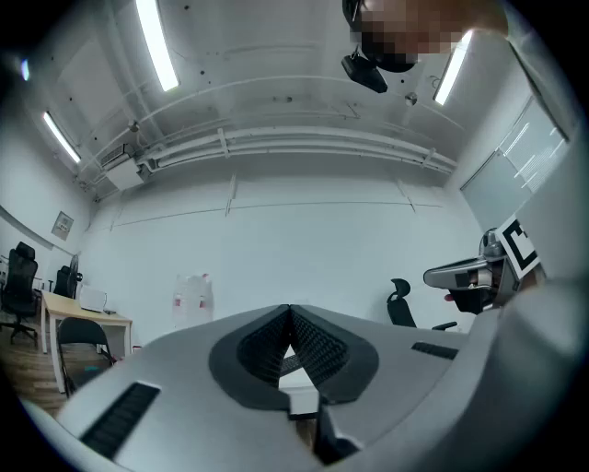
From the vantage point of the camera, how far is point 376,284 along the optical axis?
1.202 m

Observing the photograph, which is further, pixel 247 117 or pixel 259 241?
pixel 247 117

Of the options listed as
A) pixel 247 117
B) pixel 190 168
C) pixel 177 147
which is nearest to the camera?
pixel 177 147

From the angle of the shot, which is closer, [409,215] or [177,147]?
[177,147]

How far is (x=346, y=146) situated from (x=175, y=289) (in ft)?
7.727

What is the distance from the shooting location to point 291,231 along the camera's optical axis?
1449mm

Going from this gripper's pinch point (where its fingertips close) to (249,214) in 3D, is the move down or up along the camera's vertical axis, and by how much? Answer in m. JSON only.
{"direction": "up", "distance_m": 0.293}

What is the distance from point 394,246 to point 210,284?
1.997 m

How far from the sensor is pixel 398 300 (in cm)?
97.7

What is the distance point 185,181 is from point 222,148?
99.3cm

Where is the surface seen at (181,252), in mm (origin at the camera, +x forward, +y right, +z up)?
(1324, -1252, -192)

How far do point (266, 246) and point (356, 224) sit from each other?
1030 millimetres

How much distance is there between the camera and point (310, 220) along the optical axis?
1.513m

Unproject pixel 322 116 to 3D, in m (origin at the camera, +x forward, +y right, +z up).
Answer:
(1.653, 0.440, 1.742)

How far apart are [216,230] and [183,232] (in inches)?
18.39

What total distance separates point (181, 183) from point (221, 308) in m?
2.031

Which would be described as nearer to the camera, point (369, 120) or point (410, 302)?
point (410, 302)

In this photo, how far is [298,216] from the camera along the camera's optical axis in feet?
5.051

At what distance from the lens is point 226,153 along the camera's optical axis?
1505mm

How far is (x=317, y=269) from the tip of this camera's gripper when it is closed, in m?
1.215

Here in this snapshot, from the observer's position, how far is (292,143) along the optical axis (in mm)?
1482

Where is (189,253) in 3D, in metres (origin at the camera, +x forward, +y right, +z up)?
(1.323, -1.140, -0.198)

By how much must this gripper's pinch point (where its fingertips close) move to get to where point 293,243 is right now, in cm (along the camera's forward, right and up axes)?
(128.0, -0.3, -3.4)

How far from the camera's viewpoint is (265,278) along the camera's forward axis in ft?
4.036

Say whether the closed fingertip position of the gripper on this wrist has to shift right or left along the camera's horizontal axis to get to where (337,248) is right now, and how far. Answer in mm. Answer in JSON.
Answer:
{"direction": "right", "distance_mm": 446}

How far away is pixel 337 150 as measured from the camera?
1.594 m

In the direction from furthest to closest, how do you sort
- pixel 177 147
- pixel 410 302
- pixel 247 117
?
pixel 247 117 → pixel 177 147 → pixel 410 302
